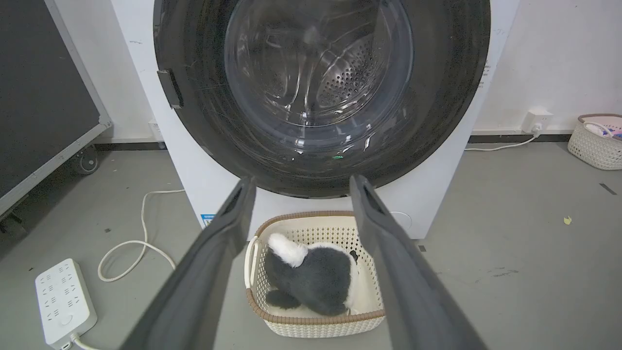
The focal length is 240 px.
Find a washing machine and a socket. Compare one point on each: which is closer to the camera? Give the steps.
Washing machine: at (309, 93), depth ≈ 45.0 cm
Socket: at (538, 117), depth ≈ 95.0 cm
Depths: 45.0 < 95.0
Answer: washing machine
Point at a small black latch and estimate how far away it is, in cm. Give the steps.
Pixel: (165, 74)
Edges: (164, 69), (178, 108)
Span in the image = √((178 − 164)² + (108 − 69)²) = 41 px
Physical span ≈ 6.0 cm
Distance = focal length × physical span ÷ span in the image = 240 × 6.0 ÷ 41 = 35.1 cm
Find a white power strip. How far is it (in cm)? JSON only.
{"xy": [65, 305], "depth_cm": 53.3}
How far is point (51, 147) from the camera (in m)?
0.789
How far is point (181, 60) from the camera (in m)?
0.354
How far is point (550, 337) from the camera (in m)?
0.467
